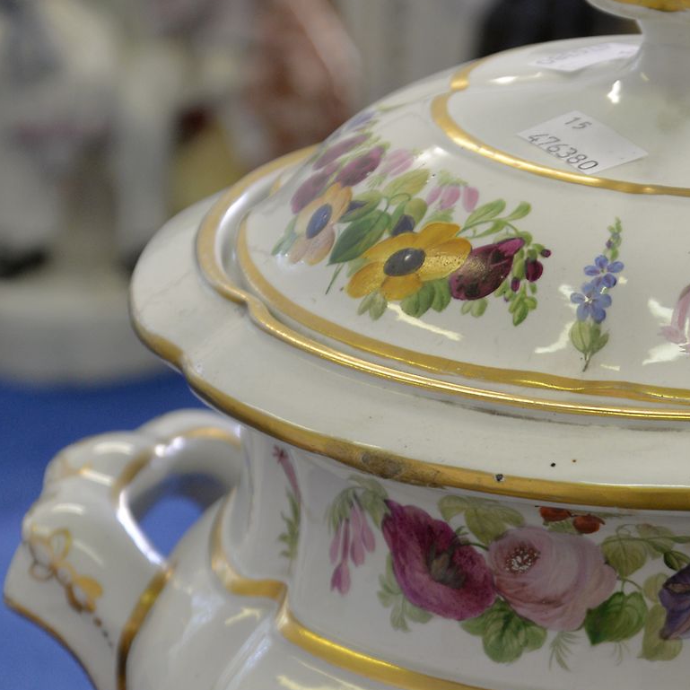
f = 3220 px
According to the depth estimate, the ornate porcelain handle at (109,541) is 77.1 centimetres from the camera.
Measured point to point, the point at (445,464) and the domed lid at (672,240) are 7.4 centimetres apart.
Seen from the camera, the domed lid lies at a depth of 68.7 centimetres.
